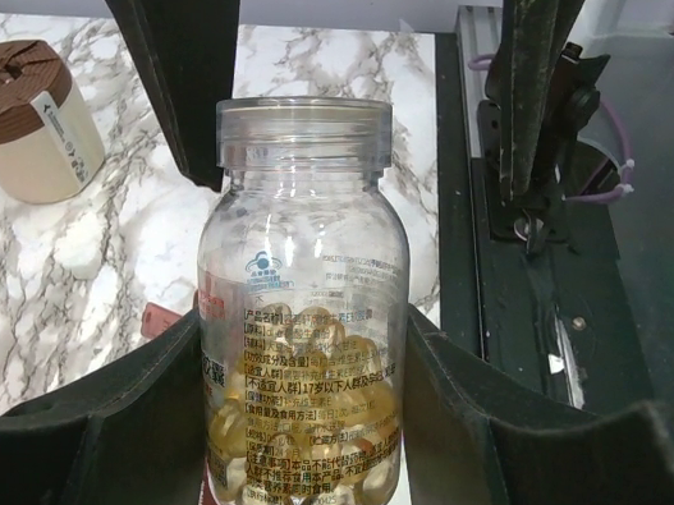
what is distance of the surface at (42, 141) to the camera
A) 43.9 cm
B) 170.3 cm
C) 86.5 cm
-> A) 43.9 cm
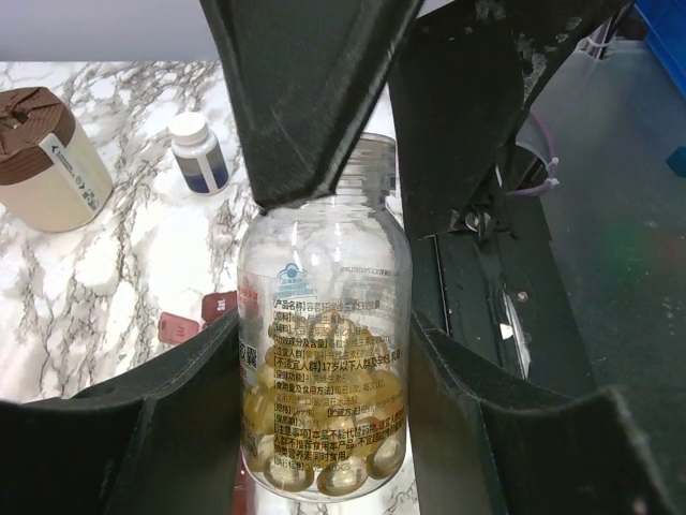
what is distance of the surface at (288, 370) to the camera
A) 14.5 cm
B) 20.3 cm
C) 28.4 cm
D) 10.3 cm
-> D) 10.3 cm
